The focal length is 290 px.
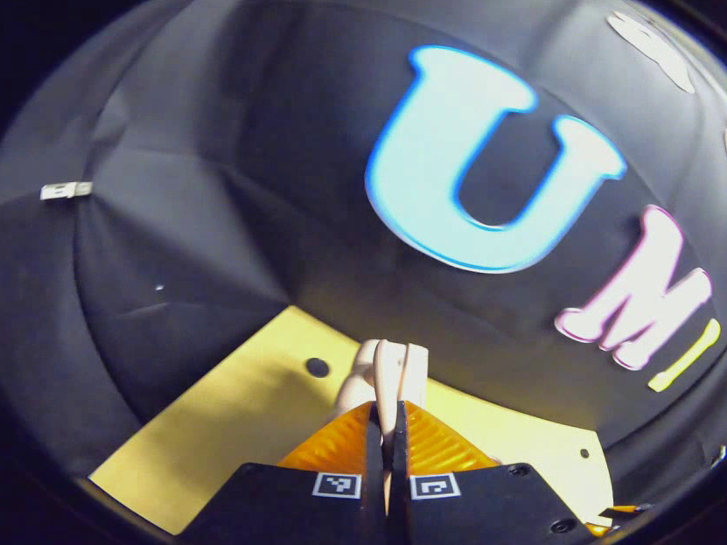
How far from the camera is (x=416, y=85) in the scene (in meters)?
0.267

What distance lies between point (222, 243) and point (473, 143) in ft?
1.564

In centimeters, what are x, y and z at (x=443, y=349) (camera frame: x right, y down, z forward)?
(15.7, 17.4, 51.9)

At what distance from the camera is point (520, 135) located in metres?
0.271

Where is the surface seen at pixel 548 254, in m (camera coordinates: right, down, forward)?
(0.266, -0.031, 0.341)

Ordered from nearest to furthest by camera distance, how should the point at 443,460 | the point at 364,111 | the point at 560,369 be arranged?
the point at 443,460, the point at 364,111, the point at 560,369

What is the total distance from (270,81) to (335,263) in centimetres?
36.6

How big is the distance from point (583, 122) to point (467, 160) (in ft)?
0.620

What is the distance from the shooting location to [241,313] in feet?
2.061

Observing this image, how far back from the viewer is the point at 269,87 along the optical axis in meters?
0.320

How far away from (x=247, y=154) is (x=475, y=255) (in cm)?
40.1

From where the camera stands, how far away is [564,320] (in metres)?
0.387

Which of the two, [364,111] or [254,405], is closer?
[364,111]

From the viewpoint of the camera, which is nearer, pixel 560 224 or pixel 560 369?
pixel 560 224

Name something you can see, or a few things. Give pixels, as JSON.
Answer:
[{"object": "lid handle", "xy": [383, 372]}]

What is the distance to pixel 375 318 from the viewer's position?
538 millimetres

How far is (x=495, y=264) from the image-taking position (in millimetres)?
363

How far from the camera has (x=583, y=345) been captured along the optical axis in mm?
400
